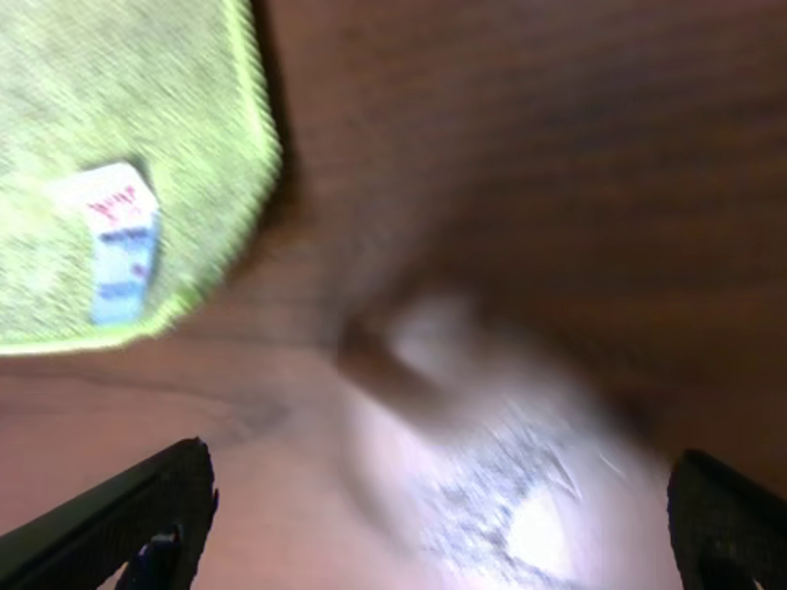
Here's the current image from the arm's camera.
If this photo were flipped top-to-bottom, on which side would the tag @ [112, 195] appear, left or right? Left.
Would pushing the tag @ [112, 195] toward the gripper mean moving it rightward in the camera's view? Yes.
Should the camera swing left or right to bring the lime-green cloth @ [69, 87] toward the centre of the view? Left.
